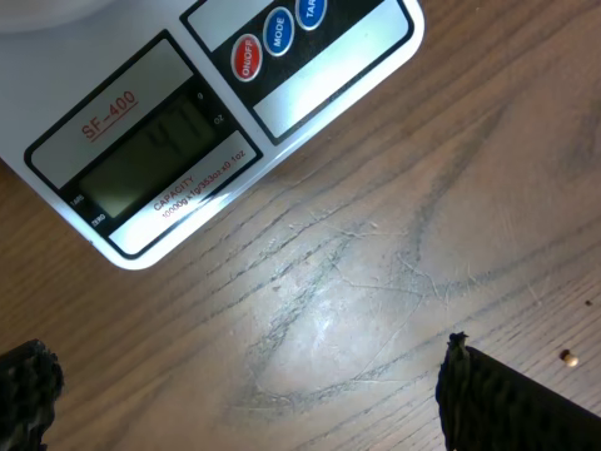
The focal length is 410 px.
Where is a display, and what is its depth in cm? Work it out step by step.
Location: (172, 142)
Edge pixels: (95, 202), (203, 115)
Size in pixels = √((203 − 95)² + (202 − 115)²) = 139 px
Actual size ≈ 5.2 cm
Depth = focal length × actual size ÷ size in pixels = 410 × 5.2 ÷ 139 = 15.3 cm
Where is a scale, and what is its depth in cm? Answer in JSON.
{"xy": [142, 104], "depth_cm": 14.3}
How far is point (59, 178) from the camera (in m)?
0.146
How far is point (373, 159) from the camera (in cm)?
17.7
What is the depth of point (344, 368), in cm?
20.1
